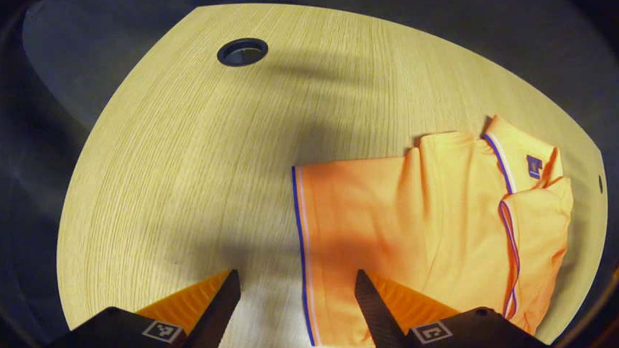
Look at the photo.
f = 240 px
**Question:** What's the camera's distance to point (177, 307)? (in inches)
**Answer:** 3.3 in

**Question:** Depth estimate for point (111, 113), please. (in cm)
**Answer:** 20.1 cm

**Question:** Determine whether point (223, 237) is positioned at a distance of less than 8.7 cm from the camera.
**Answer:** Nope

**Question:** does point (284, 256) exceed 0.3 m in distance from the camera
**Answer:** Nope

